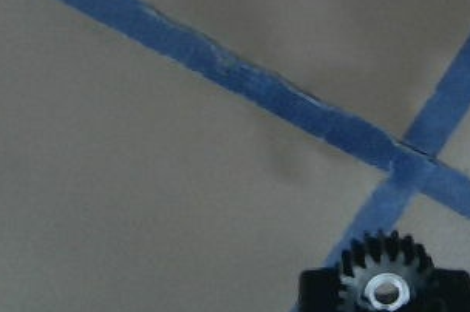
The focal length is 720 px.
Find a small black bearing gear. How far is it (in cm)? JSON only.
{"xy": [384, 269], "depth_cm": 14.5}
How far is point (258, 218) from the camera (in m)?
0.187
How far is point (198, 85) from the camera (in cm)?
17.5
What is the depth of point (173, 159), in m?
0.182
